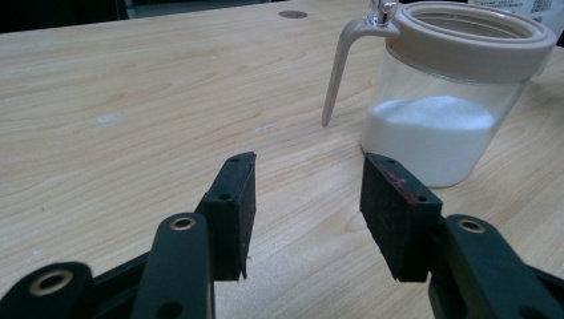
Is the jar located at (451, 100) less than 300 millimetres out from the lens? Write 1 for yes and 0 for no. 1
what's the real distance the point at (212, 134) to the jar located at (451, 100)
Give it in mm. Number only. 161
Checking: how far is the point at (492, 75) from my camera right now? Give it in mm. Number only. 134
depth from camera for the point at (45, 157)
Give it in mm. Number only. 198
Which is further into the scene, the point at (402, 250) or the point at (245, 41)? point at (245, 41)
Give me the depth of the point at (389, 287). Give it in mm. Number only. 138
